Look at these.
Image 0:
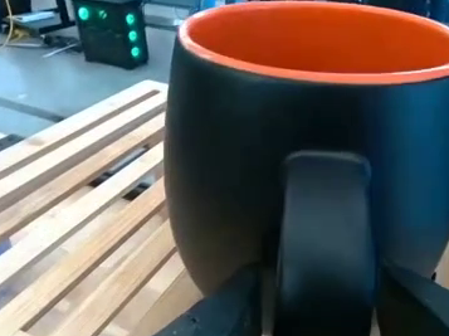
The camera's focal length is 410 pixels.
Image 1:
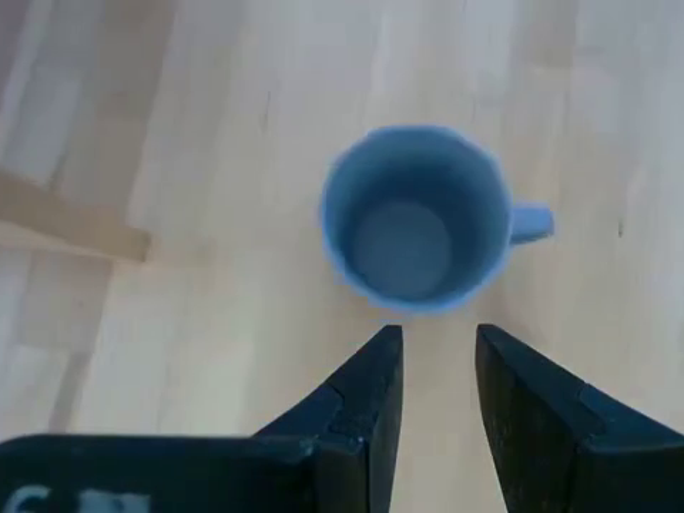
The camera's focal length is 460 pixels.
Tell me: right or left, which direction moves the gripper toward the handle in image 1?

Right.

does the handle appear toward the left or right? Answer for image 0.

Right.

